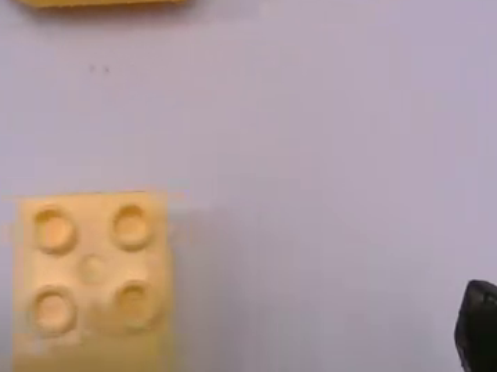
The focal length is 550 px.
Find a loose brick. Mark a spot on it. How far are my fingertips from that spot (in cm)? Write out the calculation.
Where the fingertips would meet: pixel (195, 317), depth ≈ 9.5 cm
Loose brick: pixel (92, 306), depth ≈ 10.5 cm
Ahead = object depth - fingertip depth = 10.5 - 9.5 = 1.0 cm
Right of the fingertips ≈ -2.0 cm
Down from the fingertips ≈ 0.2 cm
Straight-line distance = √(ahead² + right² + down²) = √(1.0² + (-2.0)² + 0.2²) = 2.2 cm
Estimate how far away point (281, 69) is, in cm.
15.9
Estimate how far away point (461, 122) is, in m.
0.160
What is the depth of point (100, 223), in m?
0.111
